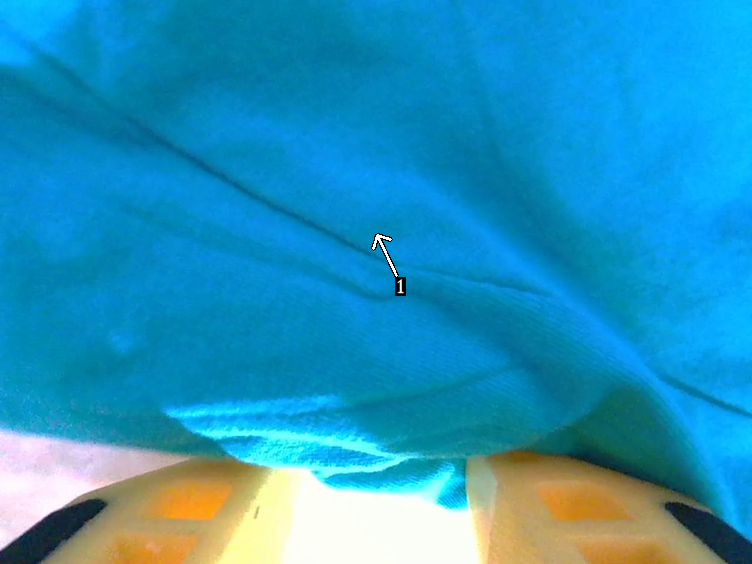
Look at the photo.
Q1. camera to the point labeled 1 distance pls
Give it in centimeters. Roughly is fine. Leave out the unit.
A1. 7

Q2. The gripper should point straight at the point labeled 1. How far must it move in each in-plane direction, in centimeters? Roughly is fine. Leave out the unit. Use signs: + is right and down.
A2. 0, -4

